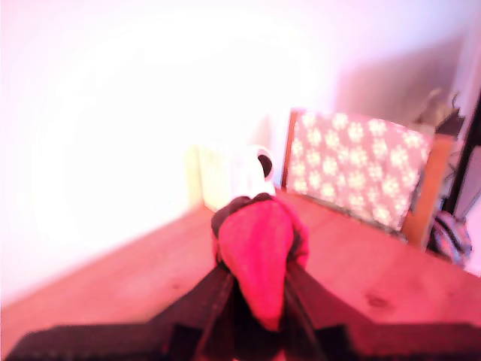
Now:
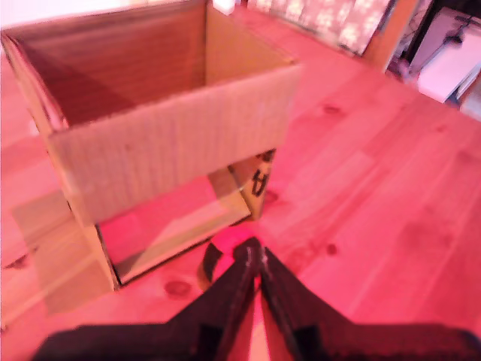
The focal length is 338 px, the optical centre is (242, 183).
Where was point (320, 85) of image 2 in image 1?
[363, 270]
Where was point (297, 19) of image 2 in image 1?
[332, 201]
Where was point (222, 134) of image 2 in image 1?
out of view
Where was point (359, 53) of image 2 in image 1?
[396, 230]
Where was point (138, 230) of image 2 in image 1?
out of view
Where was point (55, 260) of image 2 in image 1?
out of view
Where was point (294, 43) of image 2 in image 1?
[332, 224]
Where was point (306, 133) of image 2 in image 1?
hidden
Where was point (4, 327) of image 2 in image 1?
out of view
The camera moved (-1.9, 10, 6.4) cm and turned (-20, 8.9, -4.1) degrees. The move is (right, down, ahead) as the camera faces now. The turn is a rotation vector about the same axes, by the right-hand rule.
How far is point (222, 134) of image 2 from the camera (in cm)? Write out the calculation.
In image 1: out of view, so can't triangulate
Depth by eye ≈ 22.1 cm
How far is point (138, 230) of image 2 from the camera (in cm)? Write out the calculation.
In image 1: out of view, so can't triangulate
Depth by eye ≈ 29.9 cm
